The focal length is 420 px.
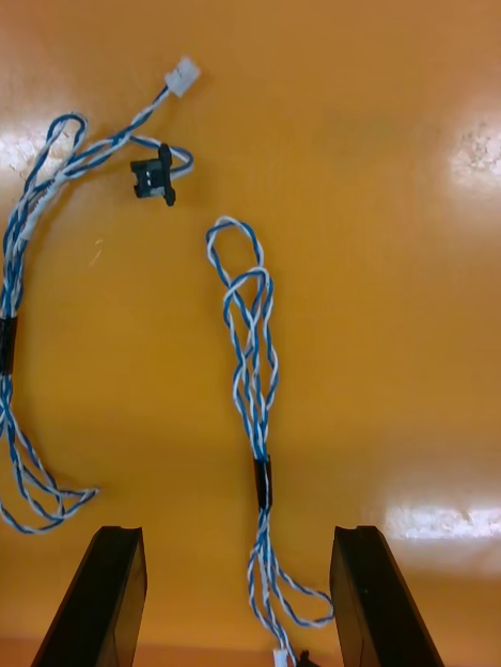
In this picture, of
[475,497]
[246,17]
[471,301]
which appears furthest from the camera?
[475,497]

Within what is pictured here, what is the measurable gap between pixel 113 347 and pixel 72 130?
0.065m

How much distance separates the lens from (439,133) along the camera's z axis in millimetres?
118

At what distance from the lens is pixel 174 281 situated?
13.0 cm

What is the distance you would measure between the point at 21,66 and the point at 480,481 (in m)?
0.196

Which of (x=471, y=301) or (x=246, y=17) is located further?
(x=471, y=301)

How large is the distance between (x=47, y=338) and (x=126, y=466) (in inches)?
2.08

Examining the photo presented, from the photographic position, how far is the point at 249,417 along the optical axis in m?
0.141

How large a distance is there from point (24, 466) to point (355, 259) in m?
0.133

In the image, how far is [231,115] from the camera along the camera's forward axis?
0.117 metres

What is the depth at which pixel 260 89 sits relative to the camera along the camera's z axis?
0.115 meters

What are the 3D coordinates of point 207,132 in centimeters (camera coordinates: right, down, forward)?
(-1.2, -5.6, 11.8)

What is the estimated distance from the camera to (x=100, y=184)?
122 mm

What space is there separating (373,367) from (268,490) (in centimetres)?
5.6

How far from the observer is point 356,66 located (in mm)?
113

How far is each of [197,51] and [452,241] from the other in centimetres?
9.0

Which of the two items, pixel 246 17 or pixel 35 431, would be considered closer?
pixel 246 17

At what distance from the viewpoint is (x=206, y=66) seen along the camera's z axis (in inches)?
4.45

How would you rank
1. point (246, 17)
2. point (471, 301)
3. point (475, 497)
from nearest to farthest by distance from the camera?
point (246, 17)
point (471, 301)
point (475, 497)

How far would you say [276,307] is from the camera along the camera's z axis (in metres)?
0.133

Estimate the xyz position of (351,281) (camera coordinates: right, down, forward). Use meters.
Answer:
(0.031, -0.016, 0.131)

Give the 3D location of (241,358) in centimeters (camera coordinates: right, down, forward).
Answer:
(-0.3, 0.8, 13.4)

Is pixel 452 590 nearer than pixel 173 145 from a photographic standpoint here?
No
